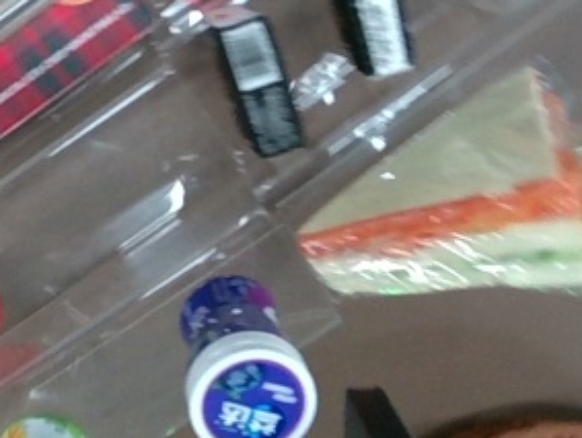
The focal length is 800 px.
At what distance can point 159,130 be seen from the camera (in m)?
0.520

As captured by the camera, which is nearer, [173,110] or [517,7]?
[173,110]

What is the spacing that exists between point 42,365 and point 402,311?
0.294m

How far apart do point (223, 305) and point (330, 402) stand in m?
0.268

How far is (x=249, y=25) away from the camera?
38.3 cm

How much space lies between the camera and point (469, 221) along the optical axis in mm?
356

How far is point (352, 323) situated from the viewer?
618 millimetres

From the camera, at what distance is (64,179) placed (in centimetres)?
51.7

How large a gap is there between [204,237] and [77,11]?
205 millimetres

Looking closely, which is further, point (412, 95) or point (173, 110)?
point (412, 95)

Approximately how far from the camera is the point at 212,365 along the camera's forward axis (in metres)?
0.345

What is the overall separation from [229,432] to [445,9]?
13.05 inches

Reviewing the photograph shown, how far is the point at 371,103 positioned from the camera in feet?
1.819

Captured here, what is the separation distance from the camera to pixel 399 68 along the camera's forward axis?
40.9 cm

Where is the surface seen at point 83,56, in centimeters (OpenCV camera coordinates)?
(-10.9, -8.6, 40.3)

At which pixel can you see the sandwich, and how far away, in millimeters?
(480, 210), 352 millimeters

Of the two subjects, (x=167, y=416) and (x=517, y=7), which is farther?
(x=517, y=7)

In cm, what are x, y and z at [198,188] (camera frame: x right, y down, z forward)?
(-6.4, -2.1, 54.0)
